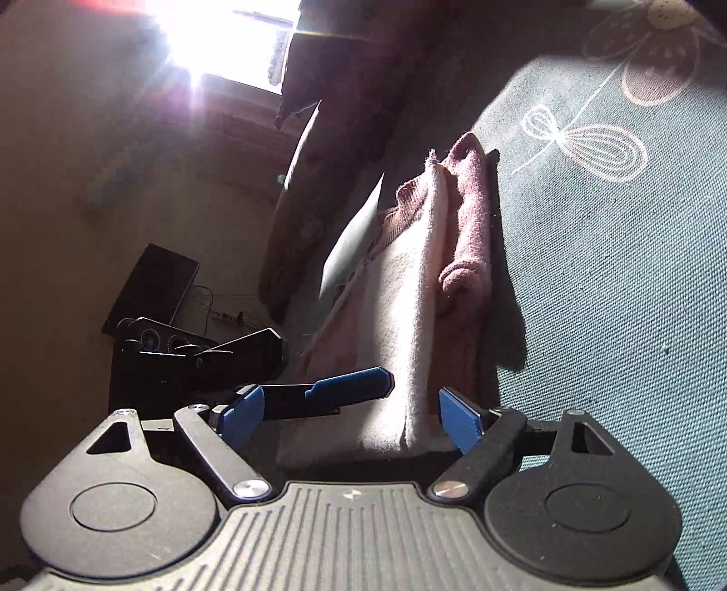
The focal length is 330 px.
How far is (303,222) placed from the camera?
119.0cm

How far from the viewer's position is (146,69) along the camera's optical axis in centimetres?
199.3

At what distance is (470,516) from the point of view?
50 mm

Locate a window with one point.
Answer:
(236, 41)

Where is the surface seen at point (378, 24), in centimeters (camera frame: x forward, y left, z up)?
(53.7, -5.8, 62.7)

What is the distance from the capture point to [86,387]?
5.101ft

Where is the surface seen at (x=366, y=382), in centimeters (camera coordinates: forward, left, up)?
(20.2, -0.9, -4.2)

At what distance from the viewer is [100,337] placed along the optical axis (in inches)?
67.21

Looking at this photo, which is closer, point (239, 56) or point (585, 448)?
point (585, 448)

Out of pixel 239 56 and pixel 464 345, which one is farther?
pixel 239 56

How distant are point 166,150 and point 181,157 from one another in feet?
0.588

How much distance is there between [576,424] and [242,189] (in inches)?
117.84

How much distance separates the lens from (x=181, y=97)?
2149 mm

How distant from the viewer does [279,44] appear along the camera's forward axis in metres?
1.940

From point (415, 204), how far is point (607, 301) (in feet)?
0.718

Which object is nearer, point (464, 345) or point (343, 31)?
point (464, 345)

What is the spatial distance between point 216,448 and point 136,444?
2.1 cm

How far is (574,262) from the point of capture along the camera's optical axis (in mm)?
125
